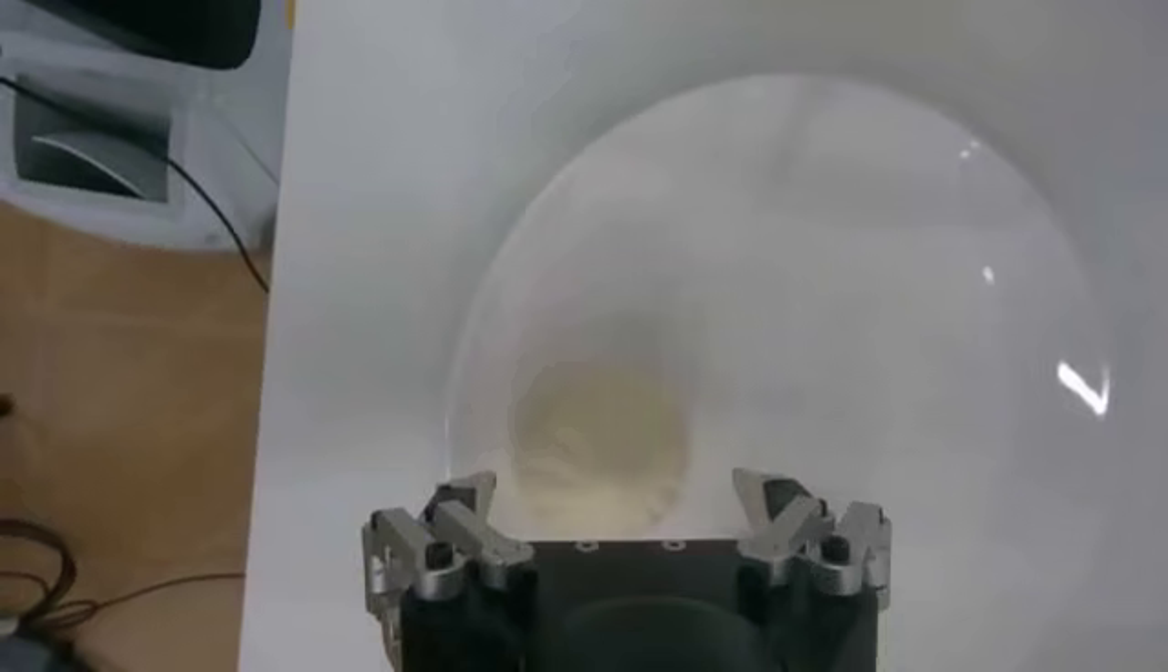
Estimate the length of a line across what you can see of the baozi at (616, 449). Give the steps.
Real span ≈ 8.2 cm
Edge pixels: (508, 449), (688, 449)
Apparent span = 688 - 508 = 180 px
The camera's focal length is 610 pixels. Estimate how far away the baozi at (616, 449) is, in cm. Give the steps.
Depth = focal length × real span / apparent span = 610 × 8.2 / 180 = 27.8 cm
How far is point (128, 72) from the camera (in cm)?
69.4
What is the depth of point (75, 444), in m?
0.975
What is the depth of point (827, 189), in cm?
27.0
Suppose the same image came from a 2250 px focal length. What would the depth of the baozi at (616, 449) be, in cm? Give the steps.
Depth = focal length × real span / apparent span = 2250 × 8.2 / 180 = 102.5 cm
